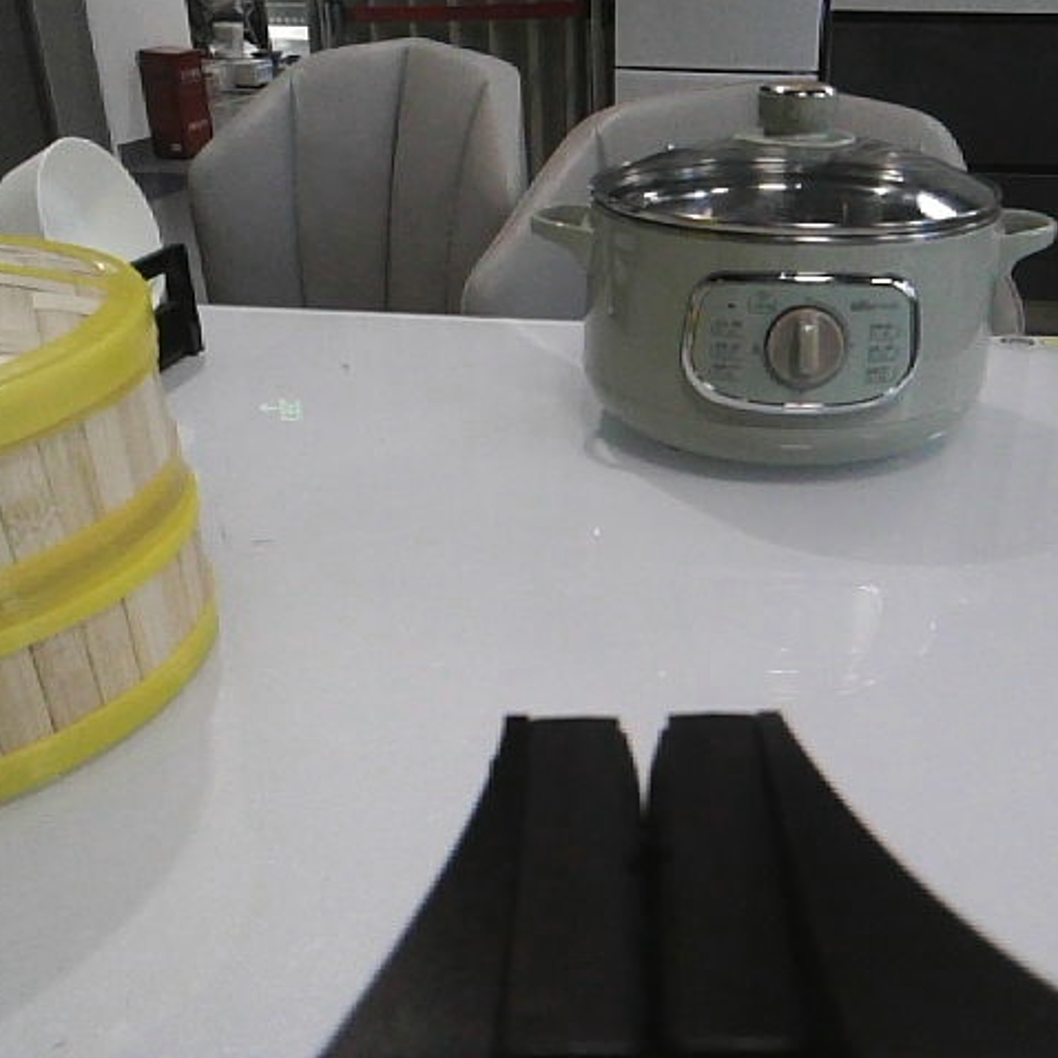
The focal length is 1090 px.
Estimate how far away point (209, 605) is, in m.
0.456
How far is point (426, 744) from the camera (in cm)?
39.9
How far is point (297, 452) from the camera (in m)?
0.639
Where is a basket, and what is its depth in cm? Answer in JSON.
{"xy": [71, 576], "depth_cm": 37.3}
